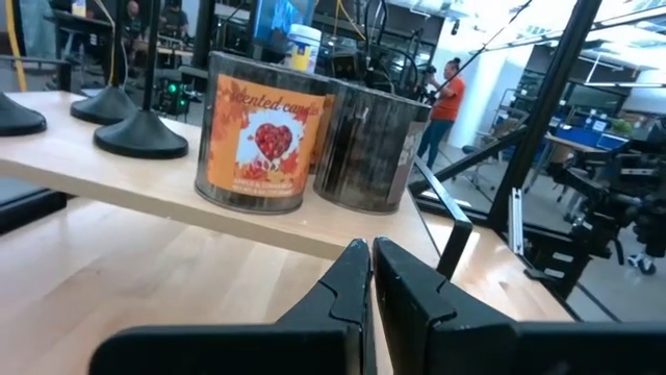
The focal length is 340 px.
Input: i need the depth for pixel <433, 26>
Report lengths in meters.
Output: Estimated at 4.580 m.
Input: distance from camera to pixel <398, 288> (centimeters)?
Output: It's about 7.7 cm away.
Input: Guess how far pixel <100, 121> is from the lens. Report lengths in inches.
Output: Roughly 11.9 in from the viewpoint.
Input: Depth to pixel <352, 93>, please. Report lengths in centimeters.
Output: Pixel <352, 93> sits about 24.1 cm away.
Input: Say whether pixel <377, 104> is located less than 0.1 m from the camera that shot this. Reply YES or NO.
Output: NO
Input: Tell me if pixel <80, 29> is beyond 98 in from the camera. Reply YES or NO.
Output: YES
